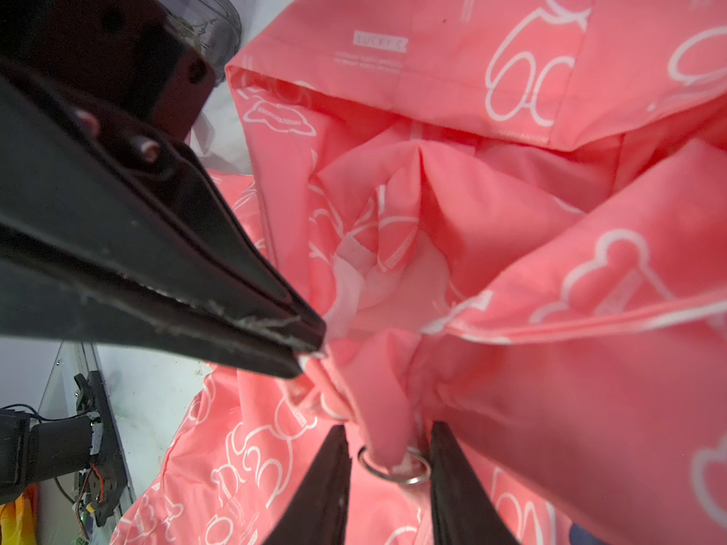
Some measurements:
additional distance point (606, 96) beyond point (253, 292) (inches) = 1.0
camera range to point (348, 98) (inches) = 6.0
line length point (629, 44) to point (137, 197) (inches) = 5.9
